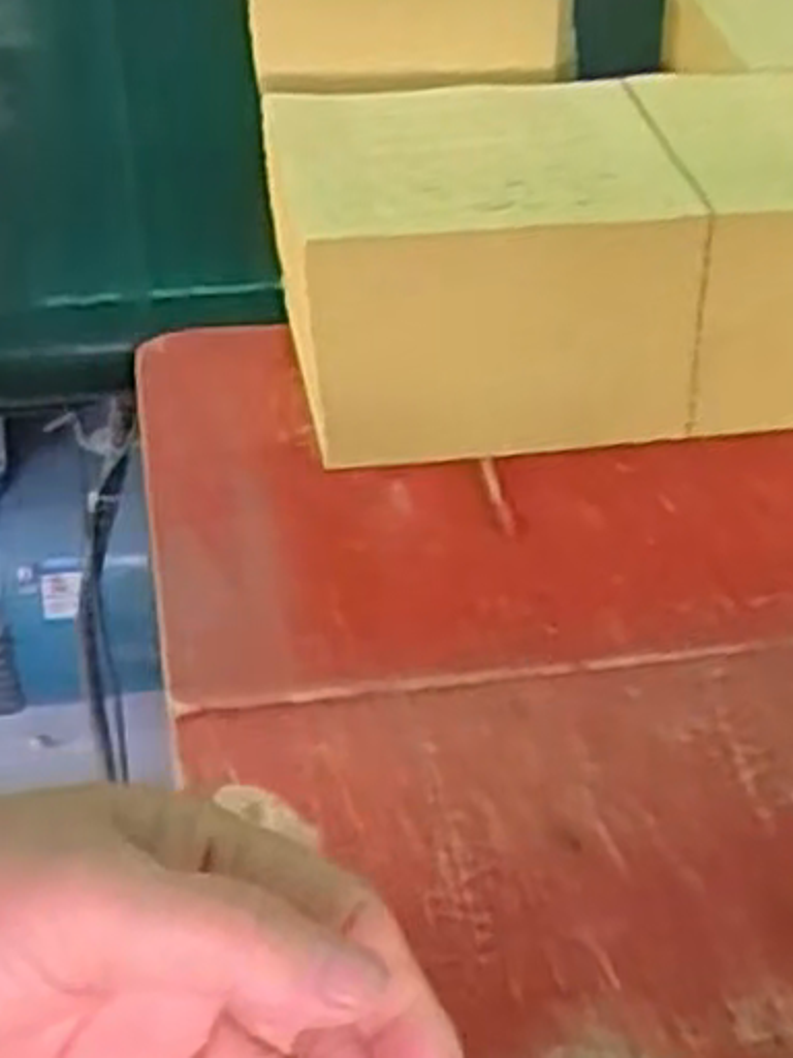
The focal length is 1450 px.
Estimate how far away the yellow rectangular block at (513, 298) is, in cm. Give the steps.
Edges: (276, 250), (706, 250)
True size ≈ 19.0 cm
Size in pixels = 706 - 276 = 430 px
Depth = focal length · true size / size in pixels = 1450 · 19.0 / 430 = 64.1 cm
